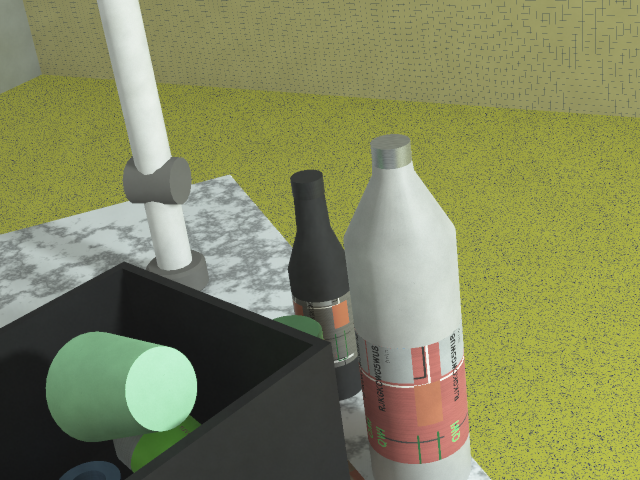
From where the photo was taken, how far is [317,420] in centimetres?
77.6

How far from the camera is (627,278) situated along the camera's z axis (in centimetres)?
257.1

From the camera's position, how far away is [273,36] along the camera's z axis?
413.3 cm

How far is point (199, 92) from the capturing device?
14.339 ft

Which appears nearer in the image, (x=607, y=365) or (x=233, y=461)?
(x=233, y=461)

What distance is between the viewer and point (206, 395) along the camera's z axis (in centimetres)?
91.3

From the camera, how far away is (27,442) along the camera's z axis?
886 mm

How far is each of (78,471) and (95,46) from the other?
4.010 m

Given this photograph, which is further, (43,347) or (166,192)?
(166,192)

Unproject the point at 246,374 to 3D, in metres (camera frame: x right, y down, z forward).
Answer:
(-0.063, 0.115, 0.851)

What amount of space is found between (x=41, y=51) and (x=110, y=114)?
85.3cm

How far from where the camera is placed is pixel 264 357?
821mm

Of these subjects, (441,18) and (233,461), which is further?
(441,18)

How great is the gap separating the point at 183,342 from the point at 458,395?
9.95 inches

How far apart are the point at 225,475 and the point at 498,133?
2.965 m

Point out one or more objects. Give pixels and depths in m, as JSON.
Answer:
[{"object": "bottle", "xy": [323, 278], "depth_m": 0.925}]

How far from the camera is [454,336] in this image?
79.4 centimetres

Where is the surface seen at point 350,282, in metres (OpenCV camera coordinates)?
(0.024, 0.033, 0.786)
